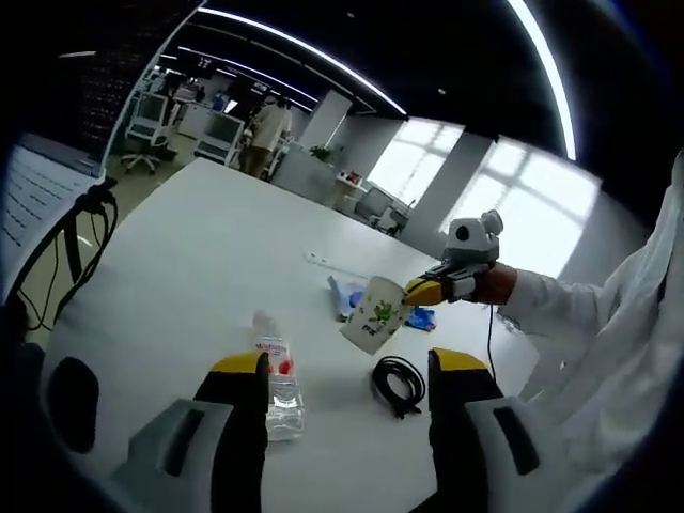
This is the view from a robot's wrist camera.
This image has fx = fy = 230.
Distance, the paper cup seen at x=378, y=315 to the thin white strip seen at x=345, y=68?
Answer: 4.4 m
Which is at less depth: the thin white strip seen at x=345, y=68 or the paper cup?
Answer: the paper cup
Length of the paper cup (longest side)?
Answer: 0.1 m
